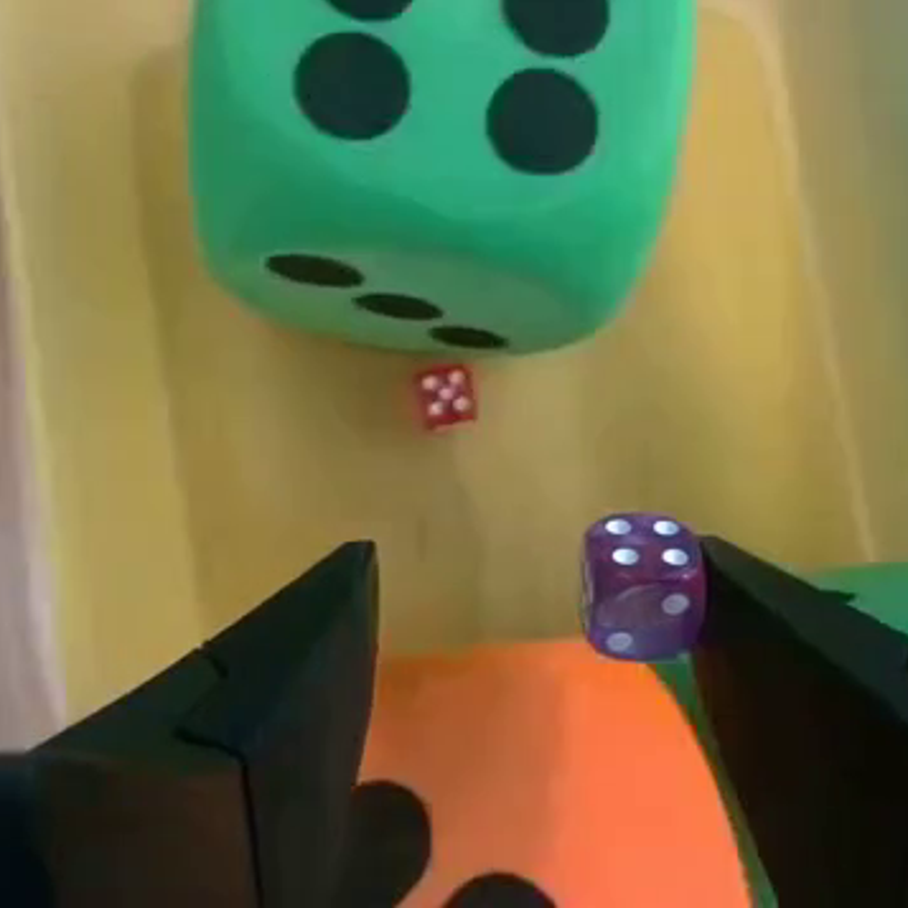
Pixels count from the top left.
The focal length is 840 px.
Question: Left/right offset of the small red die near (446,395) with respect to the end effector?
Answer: 17 mm left.

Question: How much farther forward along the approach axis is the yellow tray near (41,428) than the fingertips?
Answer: 83 mm.

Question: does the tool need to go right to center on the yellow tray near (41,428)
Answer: No.

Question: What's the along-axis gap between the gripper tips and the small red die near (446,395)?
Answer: 93 mm.

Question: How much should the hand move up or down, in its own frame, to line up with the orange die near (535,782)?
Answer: 27 mm down.

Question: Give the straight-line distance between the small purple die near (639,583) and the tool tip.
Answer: 18 mm.

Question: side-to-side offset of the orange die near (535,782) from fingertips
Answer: 2 mm left.

